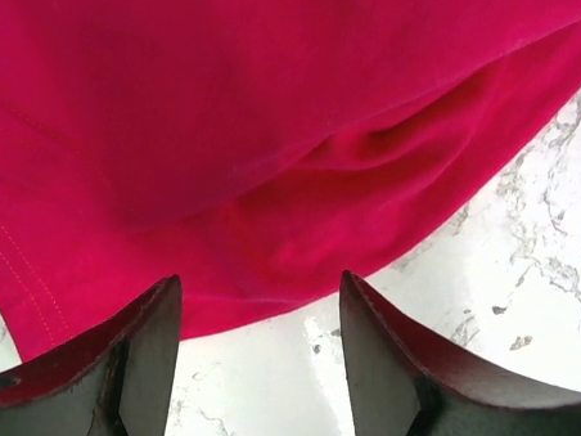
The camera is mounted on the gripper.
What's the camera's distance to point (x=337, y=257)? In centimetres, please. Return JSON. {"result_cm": 19.1}
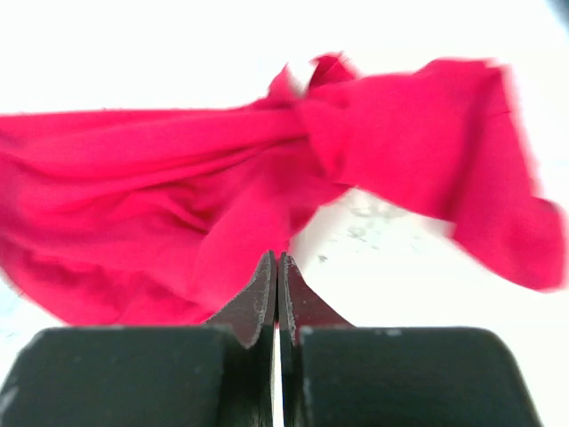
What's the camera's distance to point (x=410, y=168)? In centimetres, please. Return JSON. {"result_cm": 28.5}
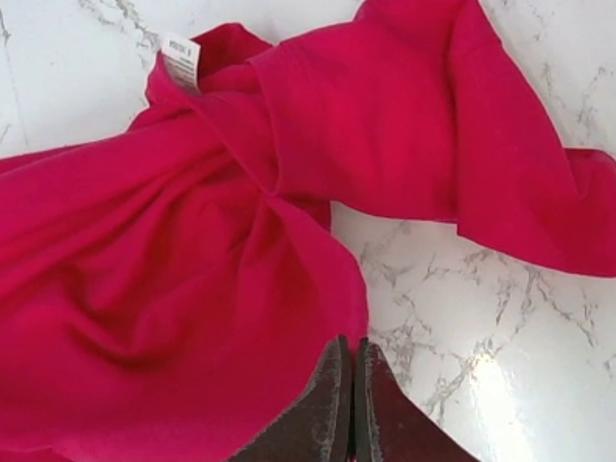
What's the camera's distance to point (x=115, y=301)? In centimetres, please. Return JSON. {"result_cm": 33.9}
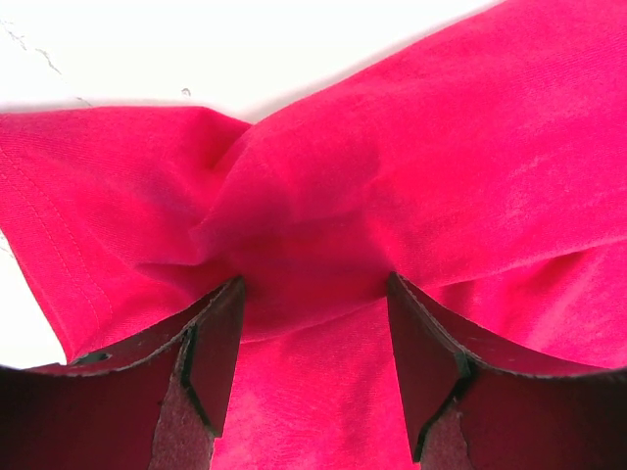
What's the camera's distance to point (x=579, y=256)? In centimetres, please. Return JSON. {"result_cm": 14.9}
